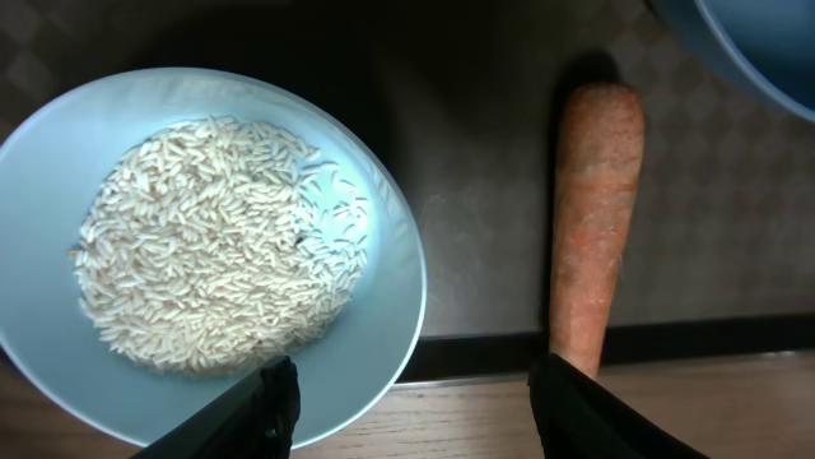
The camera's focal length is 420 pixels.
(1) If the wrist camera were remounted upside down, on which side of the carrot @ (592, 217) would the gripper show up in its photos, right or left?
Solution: Right.
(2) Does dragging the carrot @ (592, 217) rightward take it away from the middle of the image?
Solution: Yes.
